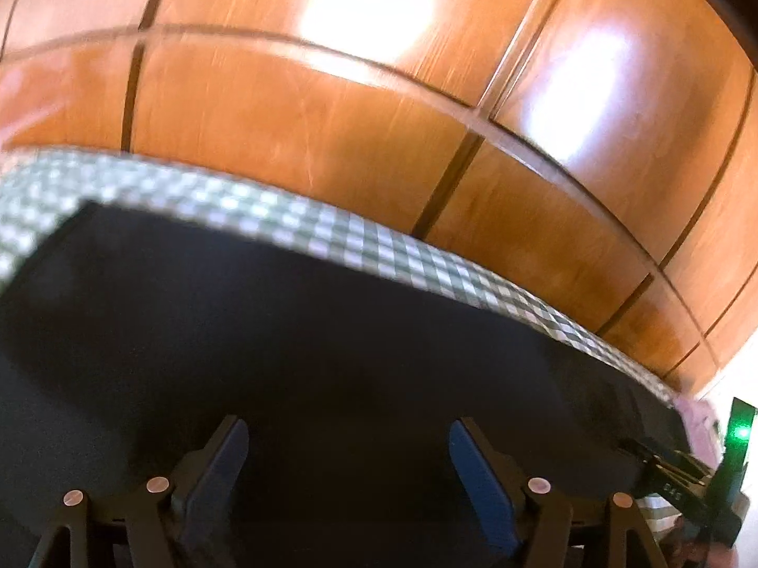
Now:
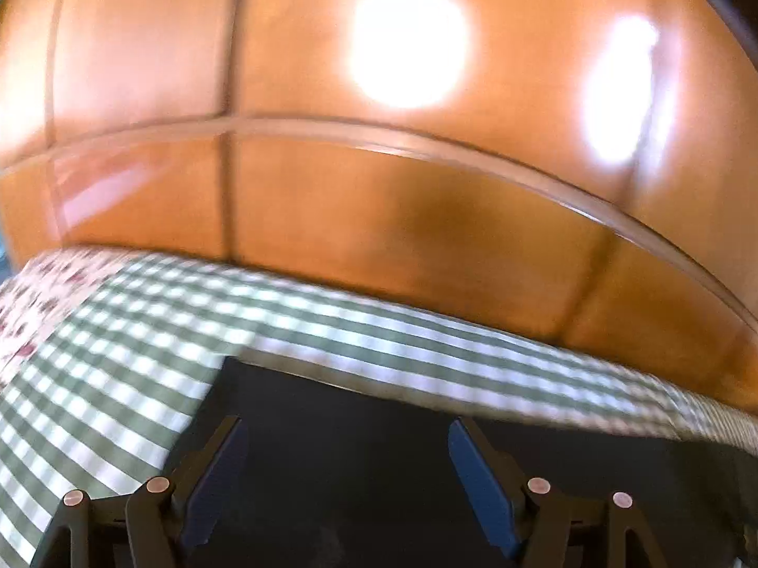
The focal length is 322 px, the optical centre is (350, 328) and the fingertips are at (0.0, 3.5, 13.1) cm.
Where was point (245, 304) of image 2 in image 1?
[120, 174]
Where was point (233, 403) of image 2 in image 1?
[80, 243]
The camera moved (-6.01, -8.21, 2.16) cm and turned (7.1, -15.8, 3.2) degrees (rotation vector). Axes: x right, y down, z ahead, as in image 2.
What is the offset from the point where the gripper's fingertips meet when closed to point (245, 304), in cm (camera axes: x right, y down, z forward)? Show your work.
In image 1: (120, 174)
Lens distortion: too large to triangulate
Depth by eye ≈ 28.1 cm
Right of the camera ≈ -9.6 cm
Down from the camera ≈ -2.2 cm
From the fingertips = (right, down, depth) − fingertips = (-9.6, -2.2, 28.1) − (0.0, 3.5, 13.1) = (-9.6, -5.7, 15.0) cm
If I closed now, would that point be between the fingertips? no
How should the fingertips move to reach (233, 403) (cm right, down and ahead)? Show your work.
In image 1: (80, 243)
Lens distortion: too large to triangulate
Depth by eye ≈ 19.7 cm
Right of the camera ≈ -7.7 cm
Down from the camera ≈ 4.9 cm
From the fingertips = (right, down, depth) − fingertips = (-7.7, 4.9, 19.7) − (0.0, 3.5, 13.1) = (-7.7, 1.4, 6.6) cm
If I closed now, would that point be between the fingertips? no
